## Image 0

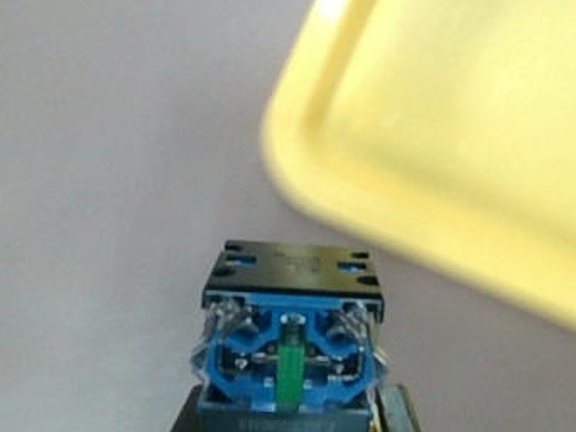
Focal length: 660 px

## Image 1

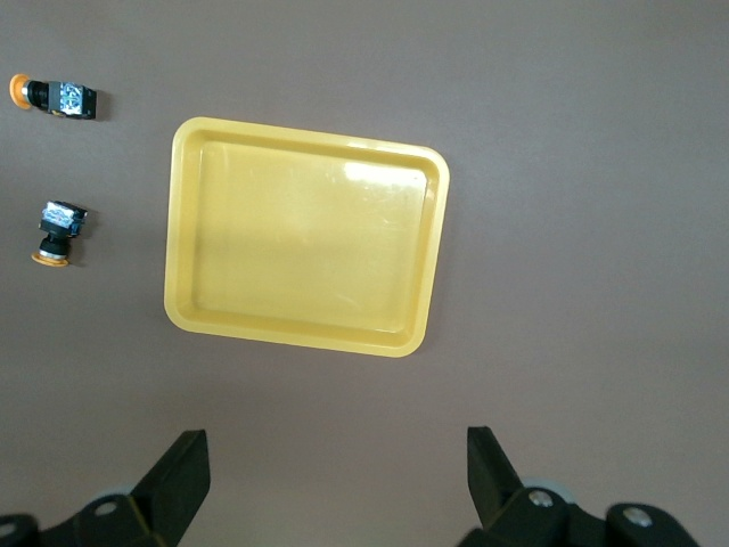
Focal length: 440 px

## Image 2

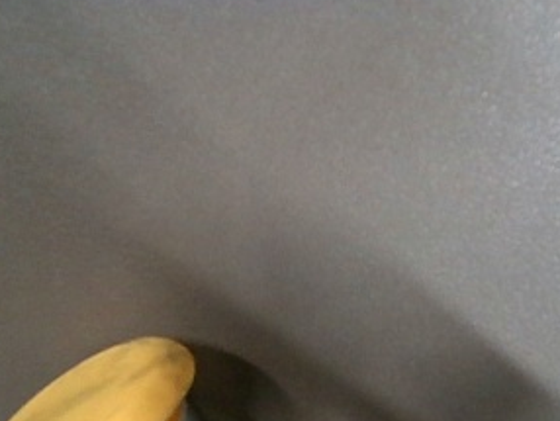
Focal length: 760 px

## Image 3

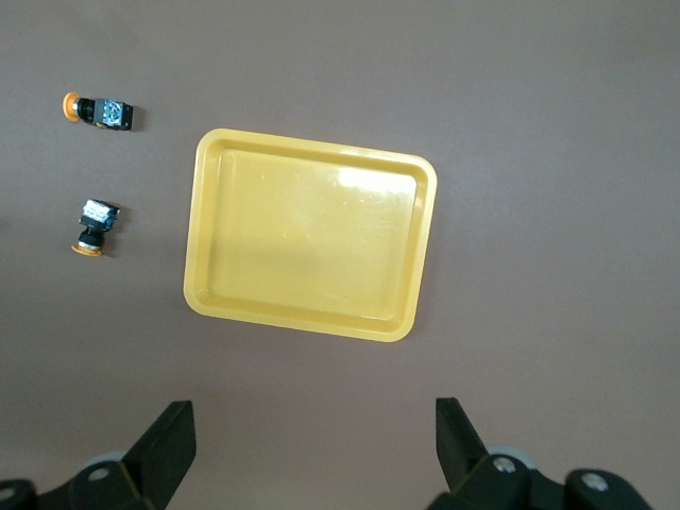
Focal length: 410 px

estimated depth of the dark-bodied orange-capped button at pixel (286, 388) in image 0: 12.4 centimeters
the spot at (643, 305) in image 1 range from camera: 57.8 centimeters
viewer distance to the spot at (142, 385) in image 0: 33.7 centimeters
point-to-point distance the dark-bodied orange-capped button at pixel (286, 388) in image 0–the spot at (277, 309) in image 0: 1.5 centimeters
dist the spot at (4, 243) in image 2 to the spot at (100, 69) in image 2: 3.5 centimeters
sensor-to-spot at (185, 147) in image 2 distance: 12.6 centimeters
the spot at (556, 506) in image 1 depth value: 10.1 centimeters
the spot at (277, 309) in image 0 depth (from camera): 12.9 centimeters
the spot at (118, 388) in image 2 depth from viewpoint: 11.7 centimeters
